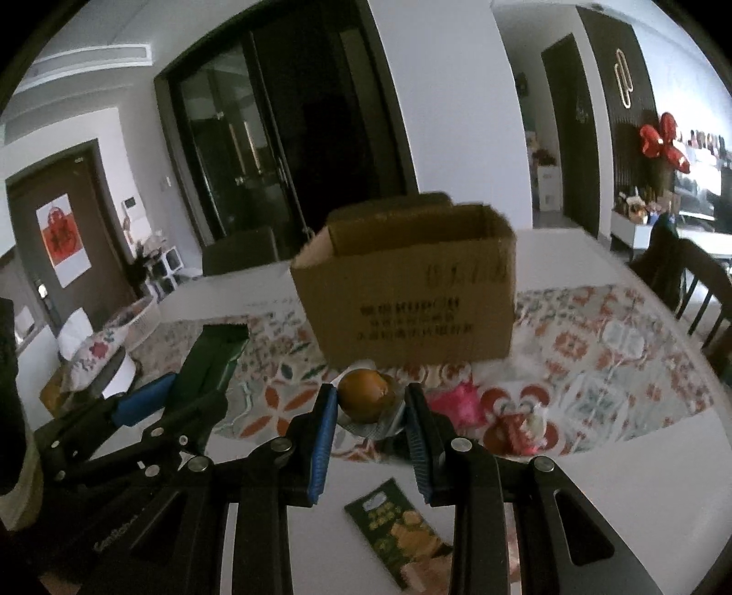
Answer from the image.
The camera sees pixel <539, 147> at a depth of two thousand seven hundred forty-seven millimetres.
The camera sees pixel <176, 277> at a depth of one thousand seven hundred ninety-four millimetres.
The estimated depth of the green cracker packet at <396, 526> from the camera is one hundred seventy-five millimetres.
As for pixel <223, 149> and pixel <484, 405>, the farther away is pixel <223, 149>.
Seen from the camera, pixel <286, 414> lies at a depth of three hundred sixteen millimetres.
